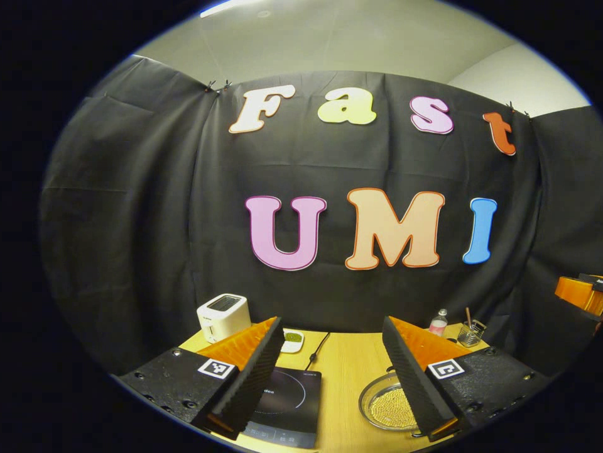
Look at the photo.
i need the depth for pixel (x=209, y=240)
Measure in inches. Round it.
31 in
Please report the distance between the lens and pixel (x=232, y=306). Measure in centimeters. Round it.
64 cm
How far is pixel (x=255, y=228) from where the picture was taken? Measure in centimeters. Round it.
75 cm
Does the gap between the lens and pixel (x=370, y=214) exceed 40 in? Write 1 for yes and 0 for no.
0
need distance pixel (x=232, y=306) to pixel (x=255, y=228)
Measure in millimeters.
344 mm
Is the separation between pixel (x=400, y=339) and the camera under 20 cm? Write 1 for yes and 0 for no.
1
